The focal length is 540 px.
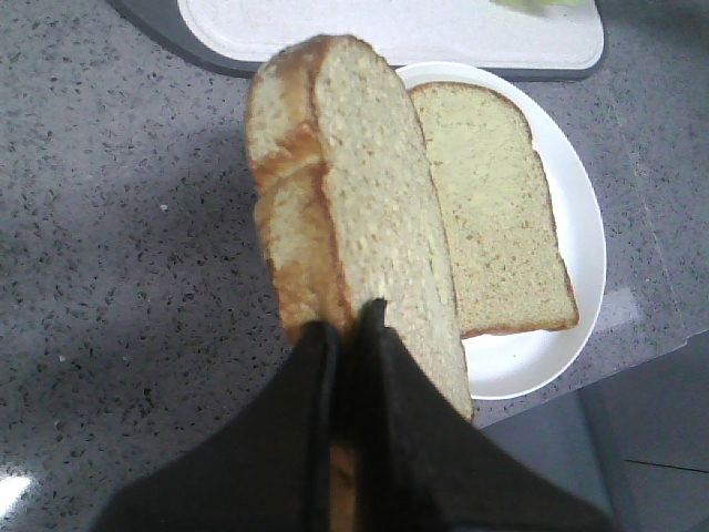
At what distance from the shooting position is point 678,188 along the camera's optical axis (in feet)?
1.340

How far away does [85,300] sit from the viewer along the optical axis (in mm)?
219

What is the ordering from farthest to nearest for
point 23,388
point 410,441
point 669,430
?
point 669,430 → point 23,388 → point 410,441

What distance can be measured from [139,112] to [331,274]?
0.170 m

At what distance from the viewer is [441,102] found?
0.293 meters

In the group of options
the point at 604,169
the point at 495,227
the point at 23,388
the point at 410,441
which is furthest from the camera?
the point at 604,169

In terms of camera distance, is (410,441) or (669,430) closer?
(410,441)

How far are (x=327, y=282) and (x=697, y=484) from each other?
1302 millimetres

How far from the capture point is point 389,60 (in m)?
0.307

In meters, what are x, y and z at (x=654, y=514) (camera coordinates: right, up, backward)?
(0.655, -0.600, -1.198)

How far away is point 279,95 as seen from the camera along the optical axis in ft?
0.420

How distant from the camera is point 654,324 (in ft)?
1.191

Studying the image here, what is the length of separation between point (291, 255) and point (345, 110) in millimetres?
40

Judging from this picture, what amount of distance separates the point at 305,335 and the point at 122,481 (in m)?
0.145

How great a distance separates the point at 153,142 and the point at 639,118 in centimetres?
34.7

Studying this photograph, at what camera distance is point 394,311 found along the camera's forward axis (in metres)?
0.136

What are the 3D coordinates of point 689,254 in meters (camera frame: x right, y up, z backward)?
(0.242, -0.009, -0.396)

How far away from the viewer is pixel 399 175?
15.4cm

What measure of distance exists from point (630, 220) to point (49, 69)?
35.6 centimetres

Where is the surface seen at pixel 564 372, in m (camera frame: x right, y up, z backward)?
(0.122, -0.077, -0.319)

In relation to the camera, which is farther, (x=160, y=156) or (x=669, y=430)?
(x=669, y=430)

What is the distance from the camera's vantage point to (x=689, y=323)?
37.9 centimetres

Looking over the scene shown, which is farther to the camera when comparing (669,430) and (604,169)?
(669,430)
